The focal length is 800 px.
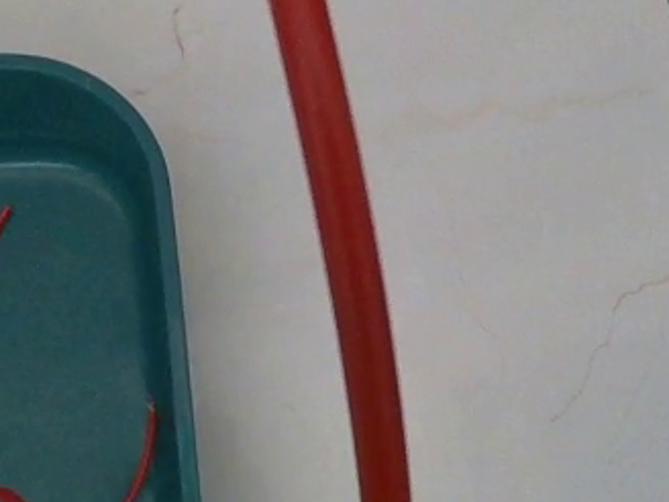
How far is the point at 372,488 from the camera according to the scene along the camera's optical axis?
5.6 centimetres

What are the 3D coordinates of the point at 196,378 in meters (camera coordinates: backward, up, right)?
(-0.321, -0.051, -0.055)

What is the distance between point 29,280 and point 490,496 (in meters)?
0.205

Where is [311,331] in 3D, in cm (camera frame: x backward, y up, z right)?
(-33.2, -3.4, -0.9)

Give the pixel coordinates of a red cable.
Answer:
(323, 211)

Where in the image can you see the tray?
[166, 311]

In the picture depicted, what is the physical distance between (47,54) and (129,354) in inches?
5.16

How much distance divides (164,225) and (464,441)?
6.13 inches

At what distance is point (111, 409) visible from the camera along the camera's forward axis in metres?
0.309

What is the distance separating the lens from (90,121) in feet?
0.956

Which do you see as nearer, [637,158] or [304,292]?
[304,292]

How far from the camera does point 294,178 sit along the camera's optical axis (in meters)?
0.347

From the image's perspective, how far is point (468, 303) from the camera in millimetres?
346

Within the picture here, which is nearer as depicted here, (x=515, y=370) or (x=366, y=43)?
(x=515, y=370)

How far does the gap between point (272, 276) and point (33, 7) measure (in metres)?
0.151

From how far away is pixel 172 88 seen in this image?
0.347 m

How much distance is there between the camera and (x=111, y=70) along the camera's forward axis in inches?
13.59

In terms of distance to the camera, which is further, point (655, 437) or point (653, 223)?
point (653, 223)

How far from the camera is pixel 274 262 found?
33.7cm
